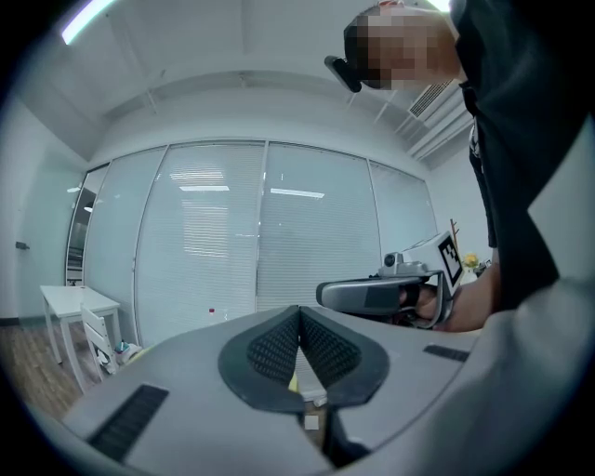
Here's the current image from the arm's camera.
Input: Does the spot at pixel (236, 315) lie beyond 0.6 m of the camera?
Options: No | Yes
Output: Yes
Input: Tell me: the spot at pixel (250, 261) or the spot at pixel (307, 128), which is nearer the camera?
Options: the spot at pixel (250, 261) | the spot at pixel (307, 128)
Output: the spot at pixel (250, 261)
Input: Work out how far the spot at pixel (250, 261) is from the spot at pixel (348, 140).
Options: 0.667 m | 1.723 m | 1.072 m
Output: 1.723 m
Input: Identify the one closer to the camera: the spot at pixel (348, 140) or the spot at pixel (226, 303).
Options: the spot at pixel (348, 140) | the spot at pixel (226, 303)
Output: the spot at pixel (226, 303)
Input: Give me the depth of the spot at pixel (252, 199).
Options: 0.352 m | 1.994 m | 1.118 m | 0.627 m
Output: 1.118 m
